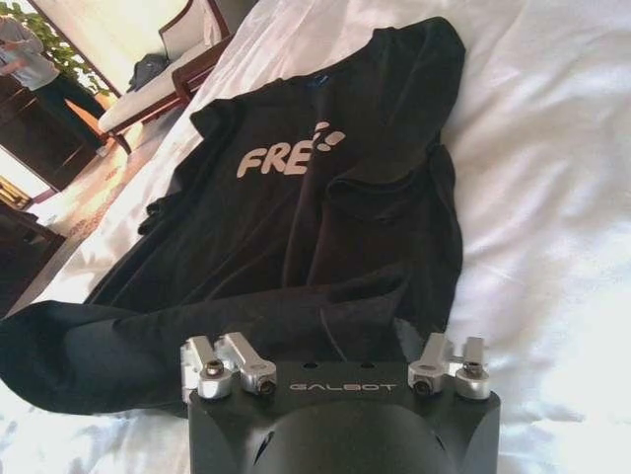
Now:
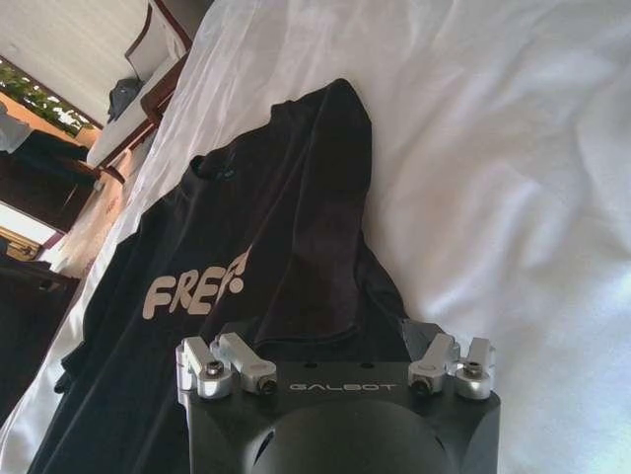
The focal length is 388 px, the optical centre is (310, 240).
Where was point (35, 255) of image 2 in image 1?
[23, 206]
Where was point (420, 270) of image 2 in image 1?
[462, 219]
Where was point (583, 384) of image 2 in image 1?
[598, 304]
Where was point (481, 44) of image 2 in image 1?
[537, 55]
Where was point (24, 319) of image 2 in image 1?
[0, 265]
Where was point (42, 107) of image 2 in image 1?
[64, 64]
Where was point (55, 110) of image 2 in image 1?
[76, 70]
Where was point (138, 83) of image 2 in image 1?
[166, 61]
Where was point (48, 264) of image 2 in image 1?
[36, 217]
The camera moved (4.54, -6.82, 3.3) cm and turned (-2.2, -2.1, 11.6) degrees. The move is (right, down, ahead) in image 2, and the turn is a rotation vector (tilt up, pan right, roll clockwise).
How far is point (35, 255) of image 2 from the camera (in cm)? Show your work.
Same point in image 1: (23, 206)
Lens distortion: small
Without the rotation = (23, 206) rotated by (2.2, 2.1, -11.6) degrees = (42, 248)
Shift in x = 42 - 35 = 7 px, too small to triangulate
Depth by eye ≈ 429.3 cm
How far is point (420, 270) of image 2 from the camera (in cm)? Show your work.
Same point in image 1: (462, 219)
Lens distortion: small
Without the rotation = (462, 219) rotated by (2.2, 2.1, -11.6) degrees = (470, 171)
Shift in y = 171 - 270 = -99 px
Pixels from centre = 171 - 240 = -69 px
Depth = (focal length · move down - pixels from centre · move ahead) / shift = (388 · (-6.82) - (-69) · 3.3) / (-99) = (-2646.16 - (-227.7)) / (-99) = -2418.46 / (-99) = 24.4 cm
